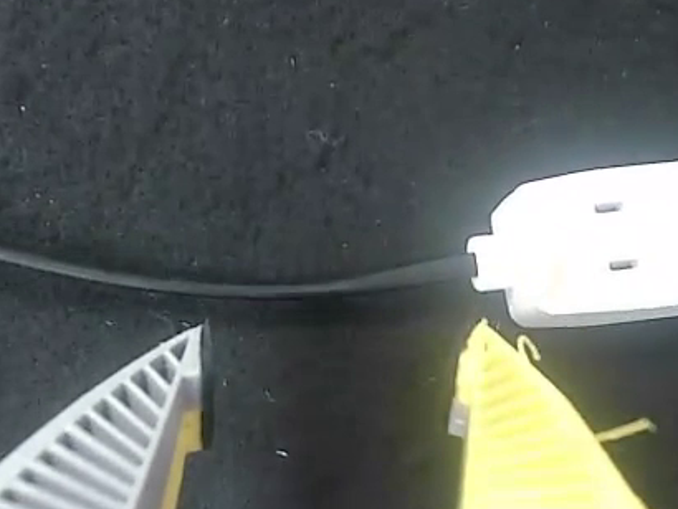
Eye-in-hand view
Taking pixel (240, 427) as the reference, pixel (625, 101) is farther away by 0.023 m.
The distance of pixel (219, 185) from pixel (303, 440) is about 0.057 m.
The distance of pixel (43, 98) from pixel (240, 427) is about 0.084 m.
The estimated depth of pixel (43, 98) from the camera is 0.162 m.
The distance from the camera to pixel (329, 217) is 0.163 m.
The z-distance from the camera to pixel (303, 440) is 0.153 m.
